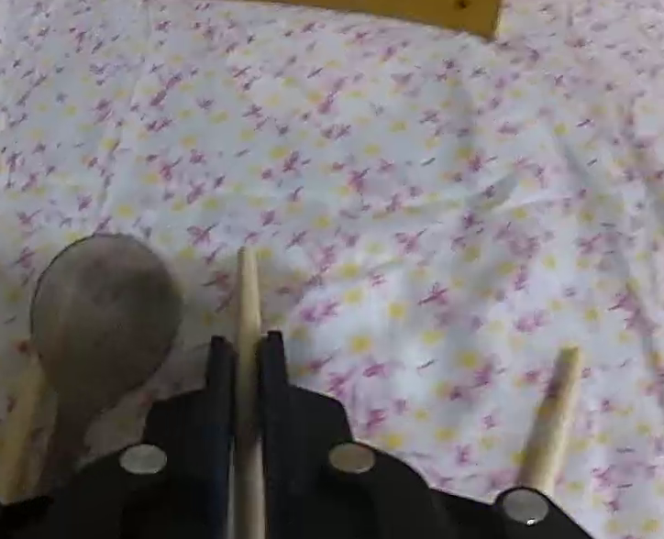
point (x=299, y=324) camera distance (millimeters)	139
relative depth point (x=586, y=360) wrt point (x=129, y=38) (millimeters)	-56
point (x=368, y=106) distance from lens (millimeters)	177
